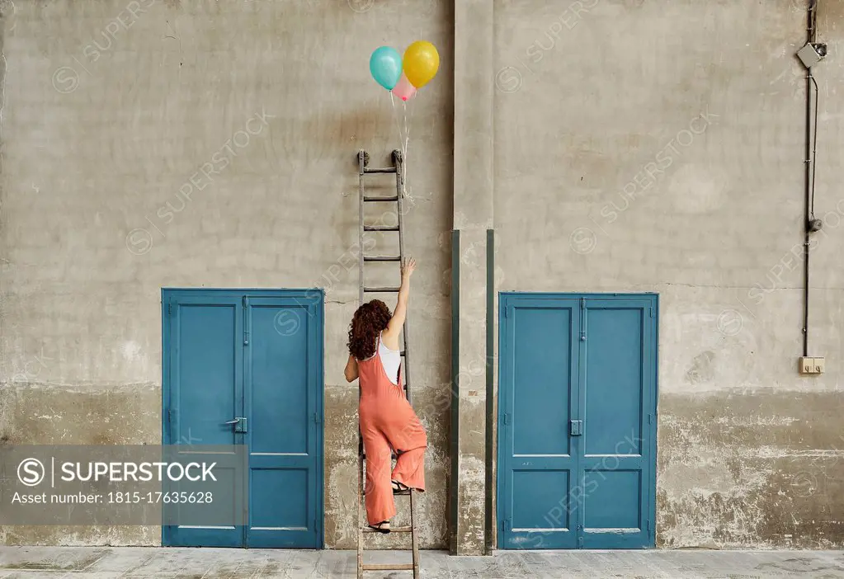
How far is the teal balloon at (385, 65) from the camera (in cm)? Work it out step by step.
Endpoints: (387, 46), (387, 90)
Physical span ≈ 28.7 cm
Apparent span = 90 − 46 = 44 px
Focal length ≈ 610 px
Distance from the camera = focal length × physical span / apparent span = 610 × 28.7 / 44 = 397.9 cm
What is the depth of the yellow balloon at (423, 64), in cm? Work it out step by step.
Endpoints: (419, 40), (419, 88)
Physical span ≈ 31.3 cm
Apparent span = 88 − 40 = 48 px
Distance from the camera = focal length × physical span / apparent span = 610 × 31.3 / 48 = 397.8 cm
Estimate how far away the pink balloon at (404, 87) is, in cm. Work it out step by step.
Endpoints: (407, 78), (395, 96)
Physical span ≈ 15.0 cm
Apparent span = √((407 − 395)² + (96 − 78)²) = 22 px
Distance from the camera = focal length × physical span / apparent span = 610 × 15.0 / 22 = 415.9 cm
